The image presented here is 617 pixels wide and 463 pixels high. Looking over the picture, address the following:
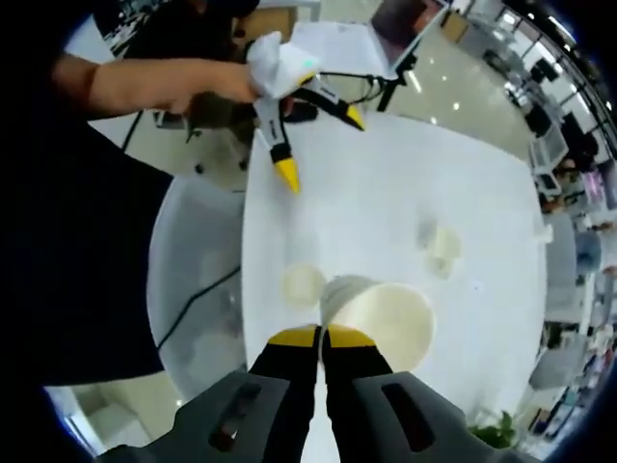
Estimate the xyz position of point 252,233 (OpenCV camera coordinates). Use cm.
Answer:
(-13.7, -0.2, 41.0)

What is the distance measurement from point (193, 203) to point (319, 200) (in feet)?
0.837

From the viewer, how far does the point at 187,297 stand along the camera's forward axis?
0.306m

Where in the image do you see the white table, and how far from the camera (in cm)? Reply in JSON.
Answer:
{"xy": [366, 203], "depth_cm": 43.8}

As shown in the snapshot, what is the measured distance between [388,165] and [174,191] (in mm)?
459

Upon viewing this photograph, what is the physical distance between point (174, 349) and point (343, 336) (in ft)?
1.174

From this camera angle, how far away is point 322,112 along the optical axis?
47.9cm

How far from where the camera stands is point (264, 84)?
0.175 metres

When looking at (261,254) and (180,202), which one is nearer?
(180,202)

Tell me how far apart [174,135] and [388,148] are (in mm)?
1777

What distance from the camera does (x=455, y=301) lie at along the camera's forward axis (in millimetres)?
411

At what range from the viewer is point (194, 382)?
0.287 metres

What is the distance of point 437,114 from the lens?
1.511 metres

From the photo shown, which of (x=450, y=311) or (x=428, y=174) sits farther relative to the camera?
(x=428, y=174)

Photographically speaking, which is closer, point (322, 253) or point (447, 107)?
point (322, 253)

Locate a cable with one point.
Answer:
(192, 300)

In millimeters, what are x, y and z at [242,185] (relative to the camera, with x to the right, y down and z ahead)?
(-495, -323, 1251)

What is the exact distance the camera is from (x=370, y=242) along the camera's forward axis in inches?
16.65

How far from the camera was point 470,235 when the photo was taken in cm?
44.5

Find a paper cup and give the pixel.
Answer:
(386,323)
